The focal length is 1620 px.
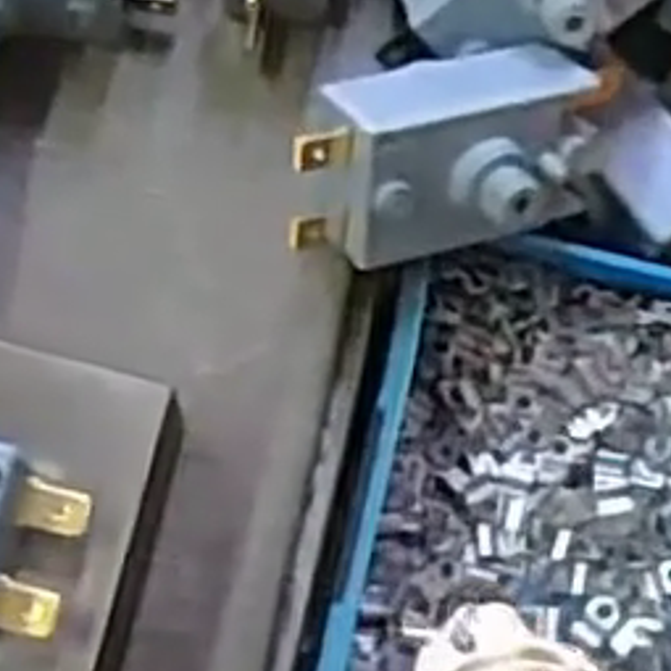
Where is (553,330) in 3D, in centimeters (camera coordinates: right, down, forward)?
(4.2, -0.1, 30.8)

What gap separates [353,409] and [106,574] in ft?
0.203

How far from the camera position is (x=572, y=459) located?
0.305m

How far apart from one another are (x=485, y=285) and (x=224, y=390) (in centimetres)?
5.6

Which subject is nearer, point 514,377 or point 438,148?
point 438,148

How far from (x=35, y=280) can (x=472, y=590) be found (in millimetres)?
98

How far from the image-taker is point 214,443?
282 mm

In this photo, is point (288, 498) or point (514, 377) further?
point (514, 377)

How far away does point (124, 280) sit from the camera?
29.2 centimetres

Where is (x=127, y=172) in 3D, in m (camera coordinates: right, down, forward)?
(-0.038, -0.030, 0.297)

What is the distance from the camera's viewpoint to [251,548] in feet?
0.908

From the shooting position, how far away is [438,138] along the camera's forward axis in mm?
270

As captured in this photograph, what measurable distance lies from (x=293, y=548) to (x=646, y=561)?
6.9cm

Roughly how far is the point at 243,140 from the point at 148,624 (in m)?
0.089

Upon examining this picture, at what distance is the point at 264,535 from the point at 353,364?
1.47 inches

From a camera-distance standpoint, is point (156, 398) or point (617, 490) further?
point (617, 490)

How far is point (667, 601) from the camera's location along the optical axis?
0.300 metres

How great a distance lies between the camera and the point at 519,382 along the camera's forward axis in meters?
0.307

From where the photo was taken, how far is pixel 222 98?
300 mm

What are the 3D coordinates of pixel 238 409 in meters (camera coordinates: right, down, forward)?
(-0.017, 0.013, 0.282)

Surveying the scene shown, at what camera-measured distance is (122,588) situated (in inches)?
10.00
